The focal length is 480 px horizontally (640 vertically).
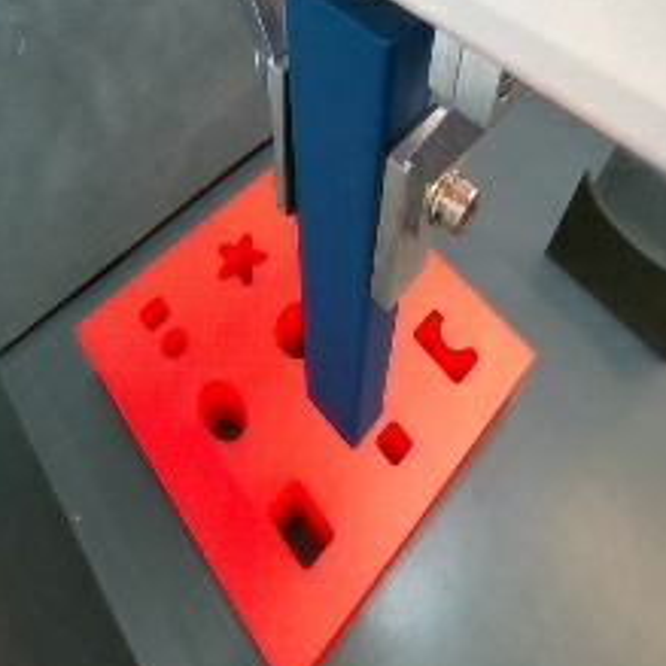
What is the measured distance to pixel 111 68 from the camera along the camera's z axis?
1.261ft

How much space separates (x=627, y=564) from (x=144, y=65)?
1.536 feet

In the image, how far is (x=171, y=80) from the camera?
16.23 inches

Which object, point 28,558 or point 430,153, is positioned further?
point 28,558

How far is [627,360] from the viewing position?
1.292 ft

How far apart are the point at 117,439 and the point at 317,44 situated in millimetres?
302

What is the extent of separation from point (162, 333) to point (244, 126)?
0.662 ft

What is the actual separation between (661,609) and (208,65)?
1.547ft

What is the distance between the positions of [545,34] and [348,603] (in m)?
0.244

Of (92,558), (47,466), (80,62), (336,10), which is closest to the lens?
(336,10)

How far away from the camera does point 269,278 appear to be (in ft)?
1.139

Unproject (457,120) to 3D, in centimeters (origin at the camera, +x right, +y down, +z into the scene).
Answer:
(2.9, -3.7, 11.1)

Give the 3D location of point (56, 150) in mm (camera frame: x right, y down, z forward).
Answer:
(-221, -109, 369)

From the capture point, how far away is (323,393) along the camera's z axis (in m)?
0.211

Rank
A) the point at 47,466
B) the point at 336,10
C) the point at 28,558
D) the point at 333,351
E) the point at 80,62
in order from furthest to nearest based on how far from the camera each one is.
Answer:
the point at 80,62 > the point at 47,466 > the point at 28,558 > the point at 333,351 > the point at 336,10

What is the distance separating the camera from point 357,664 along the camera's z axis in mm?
294

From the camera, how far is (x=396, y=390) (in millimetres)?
316

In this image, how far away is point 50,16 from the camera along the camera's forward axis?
0.357 meters

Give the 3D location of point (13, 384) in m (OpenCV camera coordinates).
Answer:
(-0.247, 0.030, 0.357)

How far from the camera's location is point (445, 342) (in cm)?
33.4

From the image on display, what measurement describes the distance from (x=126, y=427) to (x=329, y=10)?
0.308 meters

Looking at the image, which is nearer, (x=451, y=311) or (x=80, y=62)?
(x=451, y=311)

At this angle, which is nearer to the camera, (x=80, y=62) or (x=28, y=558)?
(x=28, y=558)
